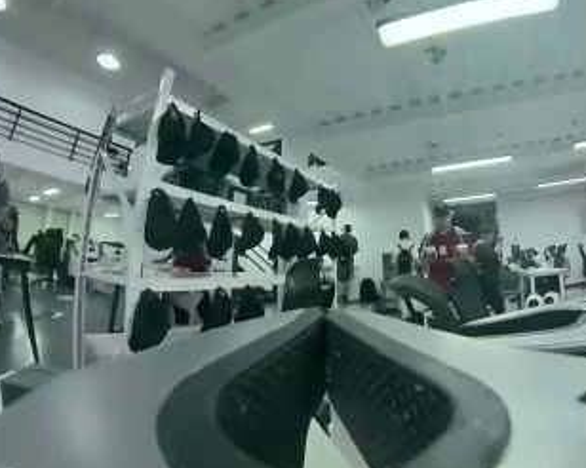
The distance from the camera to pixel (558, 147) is 3.5 m.
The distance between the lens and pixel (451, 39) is 1.9 m.
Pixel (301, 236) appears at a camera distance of 2.2 m.
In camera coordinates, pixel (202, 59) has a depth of 2.1 m.
